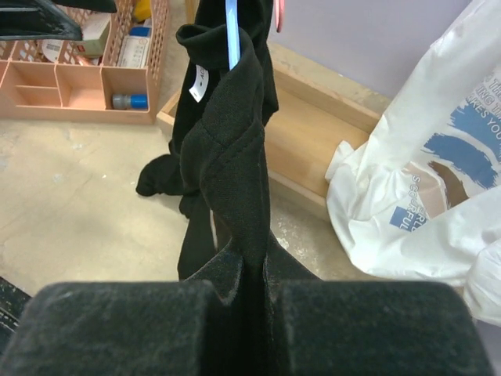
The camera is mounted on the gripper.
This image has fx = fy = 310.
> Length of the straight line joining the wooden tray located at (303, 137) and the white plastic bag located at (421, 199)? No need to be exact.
249 mm
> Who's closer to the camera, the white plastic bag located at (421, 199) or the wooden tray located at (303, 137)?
The white plastic bag
